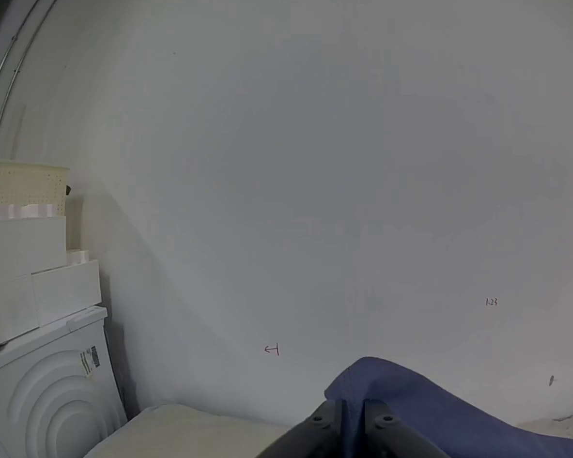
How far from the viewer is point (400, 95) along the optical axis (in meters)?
0.693

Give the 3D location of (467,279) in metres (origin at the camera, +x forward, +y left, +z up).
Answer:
(0.631, -0.493, -0.124)

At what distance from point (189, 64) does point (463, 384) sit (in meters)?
1.419

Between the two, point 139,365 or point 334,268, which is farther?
point 139,365

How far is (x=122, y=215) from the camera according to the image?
928mm

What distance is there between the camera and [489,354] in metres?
0.597

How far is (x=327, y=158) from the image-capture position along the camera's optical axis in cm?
73.8

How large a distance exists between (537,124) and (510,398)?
0.927m

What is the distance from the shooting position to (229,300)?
2.633 feet

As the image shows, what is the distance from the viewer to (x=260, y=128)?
79.1 cm

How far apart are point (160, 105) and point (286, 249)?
0.705m

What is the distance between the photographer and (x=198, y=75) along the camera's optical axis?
86.2cm

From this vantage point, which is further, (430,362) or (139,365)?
(139,365)

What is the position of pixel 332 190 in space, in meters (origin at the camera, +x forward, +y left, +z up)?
(0.732, -0.120, 0.106)

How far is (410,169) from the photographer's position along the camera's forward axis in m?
0.682

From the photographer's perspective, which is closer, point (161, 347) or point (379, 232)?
point (379, 232)

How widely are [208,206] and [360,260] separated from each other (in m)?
0.475

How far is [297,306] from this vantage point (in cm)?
74.9

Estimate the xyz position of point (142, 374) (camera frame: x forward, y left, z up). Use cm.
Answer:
(90.1, 59.9, -52.1)

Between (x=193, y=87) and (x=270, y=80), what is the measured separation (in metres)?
0.278

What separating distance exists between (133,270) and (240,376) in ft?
1.723
